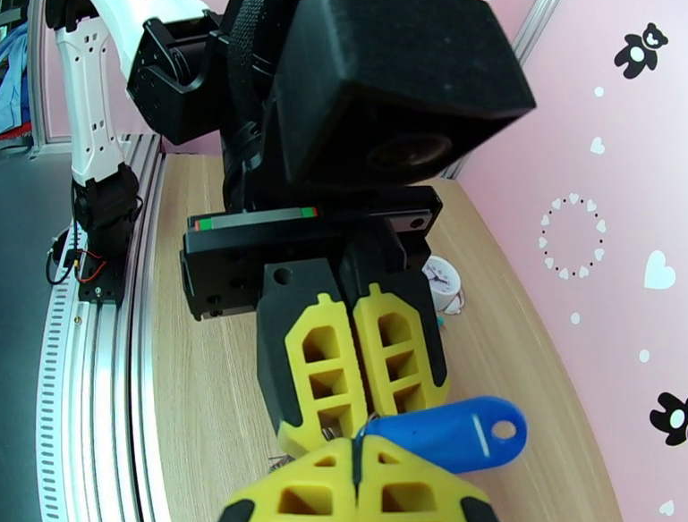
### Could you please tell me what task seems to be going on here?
Passing an object between two grippers

### i need the depth for the spot at pixel x=79, y=286
(in centimetres) Digits only.
41.3

### Would you say the spot at pixel x=45, y=346 is behind the spot seen at x=452, y=433, depth-wise, from the camera's view?
Yes.

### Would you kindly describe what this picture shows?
Two robot grippers with yellow fingers meet around a blue tag-like object above a light wooden surface, beside a pink wall decorated with hearts and bears.

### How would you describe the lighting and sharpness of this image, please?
Brightly lit and reasonably sharp

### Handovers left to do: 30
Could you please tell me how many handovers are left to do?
There are 30 handovers left to do.

